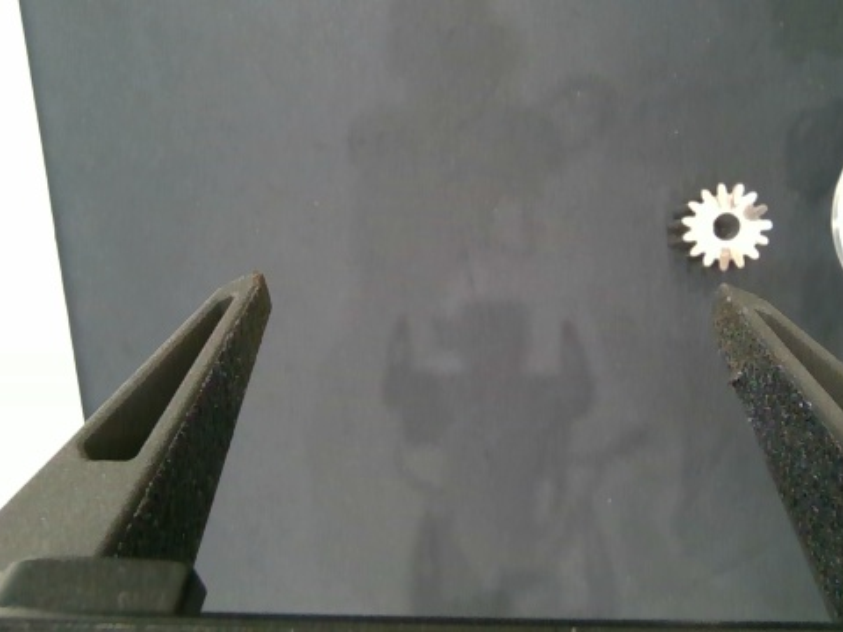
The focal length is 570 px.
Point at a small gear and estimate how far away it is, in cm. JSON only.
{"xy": [726, 225], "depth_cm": 35.1}
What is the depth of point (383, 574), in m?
0.392
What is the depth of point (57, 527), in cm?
6.6
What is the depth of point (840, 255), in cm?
35.7
